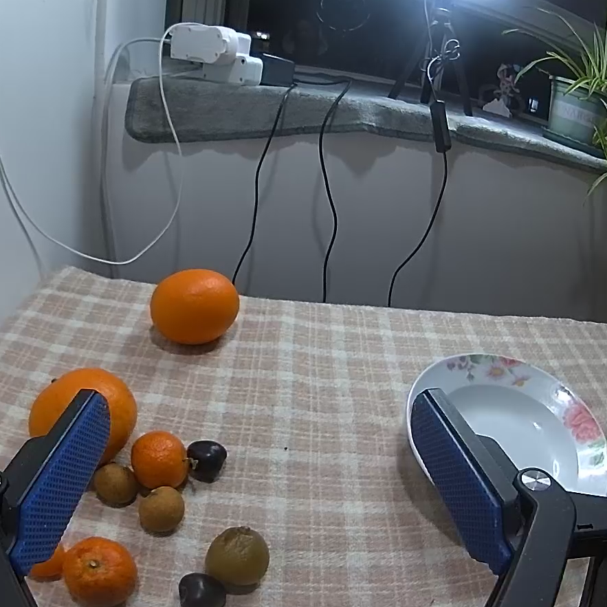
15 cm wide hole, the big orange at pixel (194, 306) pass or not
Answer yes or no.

yes

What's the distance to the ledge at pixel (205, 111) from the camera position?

Depth: 0.509 m.

